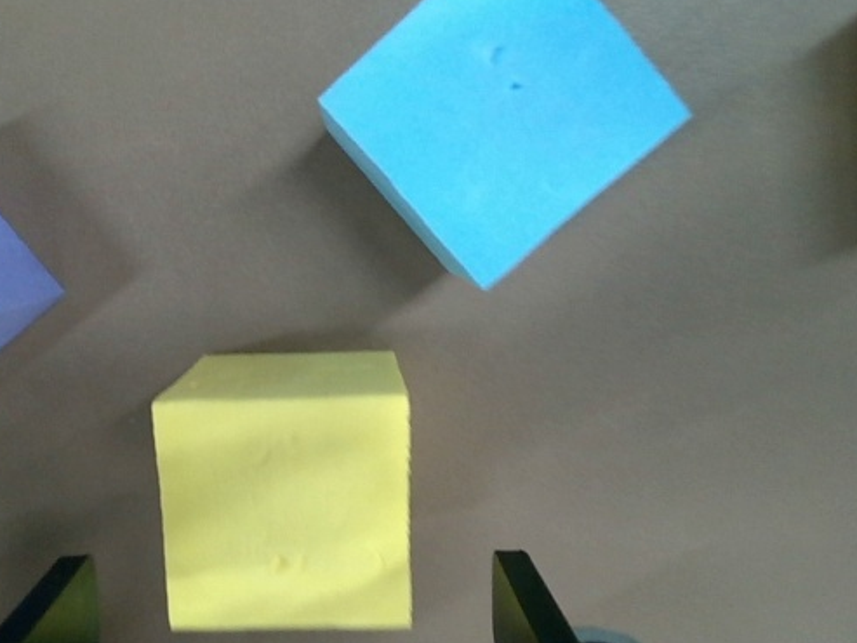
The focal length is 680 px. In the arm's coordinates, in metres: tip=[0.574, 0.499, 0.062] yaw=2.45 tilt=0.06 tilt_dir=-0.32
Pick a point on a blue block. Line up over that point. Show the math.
Blue block: pixel (499, 108)
Going straight down, the gripper lands at: (296, 562)
Error right in the image ≈ 0.048 m
Error up in the image ≈ 0.107 m
Image right, in the arm's axes = (cos(yaw), sin(yaw)) = (cos(2.45), sin(2.45)) = (-0.770, 0.638)
Image up, in the arm's axes = (-sin(yaw), cos(yaw)) = (-0.638, -0.770)
Move = error right × image right + error up × image up = 0.048 × (-0.770, 0.638) + 0.107 × (-0.638, -0.770) = (-0.105, -0.052) m
Target = tip + move = (0.574, 0.499) + (-0.105, -0.052) = (0.469, 0.447) m
Distance to move = √((-0.105)² + (-0.052)²) = 0.117 m
Lined up before the move (within 0.02 m)? 0.117 ≥ 0.02, so no
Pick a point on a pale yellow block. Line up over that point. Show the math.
Pale yellow block: pixel (284, 447)
Going straight down, the gripper lands at: (296, 562)
Error right in the image ≈ -0.002 m
Error up in the image ≈ 0.029 m
Image right, in the arm's axes = (cos(yaw), sin(yaw)) = (cos(2.45), sin(2.45)) = (-0.770, 0.638)
Image up, in the arm's axes = (-sin(yaw), cos(yaw)) = (-0.638, -0.770)
Move = error right × image right + error up × image up = -0.002 × (-0.770, 0.638) + 0.029 × (-0.638, -0.770) = (-0.017, -0.024) m
Target = tip + move = (0.574, 0.499) + (-0.017, -0.024) = (0.557, 0.475) m
Distance to move = √((-0.017)² + (-0.024)²) = 0.029 m
Lined up before the move (within 0.02 m)? 0.029 ≥ 0.02, so no
